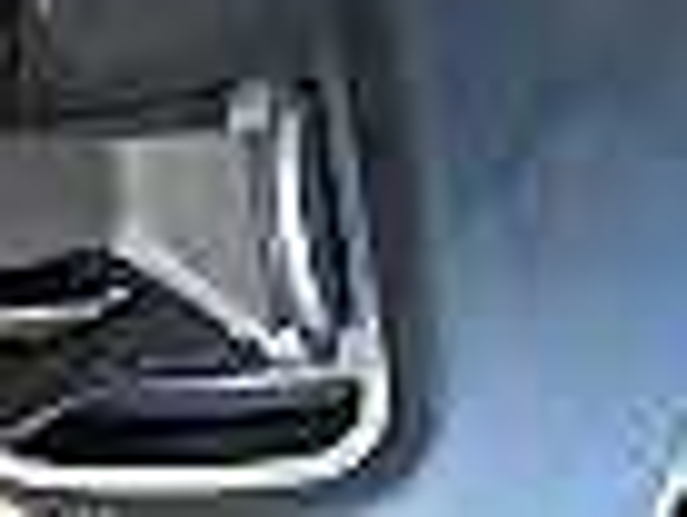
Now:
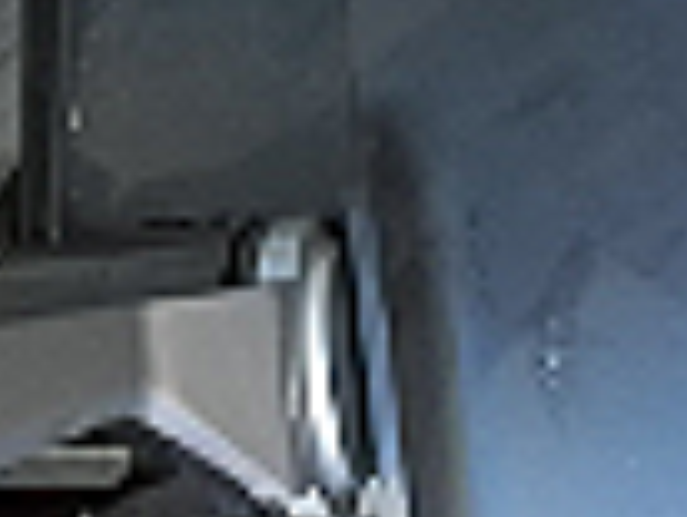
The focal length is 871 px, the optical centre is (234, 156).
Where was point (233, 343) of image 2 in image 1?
[204, 182]
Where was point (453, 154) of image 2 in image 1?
[422, 8]
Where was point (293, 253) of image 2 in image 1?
[263, 105]
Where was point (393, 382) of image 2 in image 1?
[366, 232]
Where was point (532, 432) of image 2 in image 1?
[504, 275]
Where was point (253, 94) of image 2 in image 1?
out of view
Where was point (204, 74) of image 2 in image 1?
out of view
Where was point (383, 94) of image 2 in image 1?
out of view
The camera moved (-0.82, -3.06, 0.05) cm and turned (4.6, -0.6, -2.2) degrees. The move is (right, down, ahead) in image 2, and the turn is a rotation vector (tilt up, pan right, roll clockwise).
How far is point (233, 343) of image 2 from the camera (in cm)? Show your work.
In image 1: (204, 182)
Lens distortion: small
Without the rotation = (204, 182) rotated by (-4.6, 0.6, 2.2) degrees = (211, 251)
Disparity in y = 251 - 343 = -92 px
Pixels from centre = 251 - 156 = 95 px
Depth = (focal length × move down - pixels from centre × move ahead) / disparity = (871 × (-3.06) - 95 × 0.05) / (-92) = (-2665.26 - 4.75) / (-92) = -2670.01 / (-92) = 29.0 cm
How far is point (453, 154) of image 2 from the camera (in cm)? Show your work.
In image 1: (422, 8)
Lens distortion: small
Without the rotation = (422, 8) rotated by (-4.6, 0.6, 2.2) degrees = (434, 86)
Disparity in y = 86 - 154 = -68 px
Pixels from centre = 86 - 156 = -70 px
Depth = (focal length × move down - pixels from centre × move ahead) / disparity = (871 × (-3.06) - (-70) × 0.05) / (-68) = (-2665.26 - (-3.5)) / (-68) = -2661.76 / (-68) = 39.1 cm
